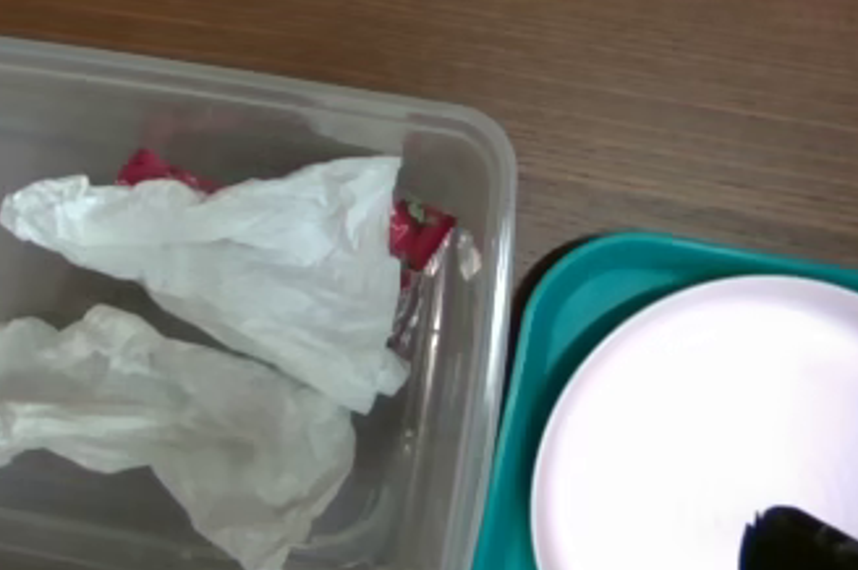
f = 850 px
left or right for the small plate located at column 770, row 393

right

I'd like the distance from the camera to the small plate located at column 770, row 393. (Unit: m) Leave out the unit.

0.344

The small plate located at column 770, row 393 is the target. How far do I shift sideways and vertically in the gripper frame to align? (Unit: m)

right: 0.175, down: 0.135

